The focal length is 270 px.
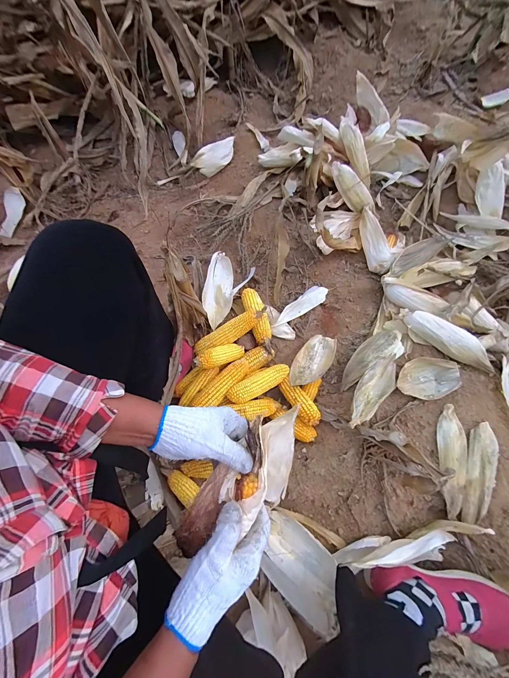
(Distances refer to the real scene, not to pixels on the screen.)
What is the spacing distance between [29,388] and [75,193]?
3.099 feet

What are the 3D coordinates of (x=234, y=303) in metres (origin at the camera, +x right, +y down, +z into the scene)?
(-0.058, -0.103, 0.767)

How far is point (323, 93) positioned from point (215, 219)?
3.008ft

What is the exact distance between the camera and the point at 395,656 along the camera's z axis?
14.45 inches

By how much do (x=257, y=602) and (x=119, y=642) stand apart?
32.2 centimetres

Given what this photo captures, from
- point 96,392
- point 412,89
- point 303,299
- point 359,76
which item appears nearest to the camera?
point 96,392

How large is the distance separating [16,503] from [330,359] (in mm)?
623

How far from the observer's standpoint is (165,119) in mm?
1067

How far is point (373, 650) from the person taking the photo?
361 millimetres

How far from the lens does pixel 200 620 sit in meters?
0.26

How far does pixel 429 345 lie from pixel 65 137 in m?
1.45

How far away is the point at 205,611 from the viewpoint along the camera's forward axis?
0.27 meters

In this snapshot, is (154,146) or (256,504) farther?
(154,146)

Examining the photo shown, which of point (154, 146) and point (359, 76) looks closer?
point (359, 76)

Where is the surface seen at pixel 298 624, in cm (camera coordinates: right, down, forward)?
(8.7, 56.3, 52.6)

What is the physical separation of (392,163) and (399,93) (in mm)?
409

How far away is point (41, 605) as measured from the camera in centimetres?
18.5

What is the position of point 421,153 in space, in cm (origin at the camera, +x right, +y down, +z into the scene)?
(62.4, -69.6, 99.7)

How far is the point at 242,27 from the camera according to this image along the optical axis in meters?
1.05

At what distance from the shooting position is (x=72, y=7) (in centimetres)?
65.2

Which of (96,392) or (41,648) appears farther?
(96,392)

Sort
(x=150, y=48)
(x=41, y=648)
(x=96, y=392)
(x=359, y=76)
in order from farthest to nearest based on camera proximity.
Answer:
1. (x=150, y=48)
2. (x=359, y=76)
3. (x=96, y=392)
4. (x=41, y=648)

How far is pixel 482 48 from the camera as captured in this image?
1.31m
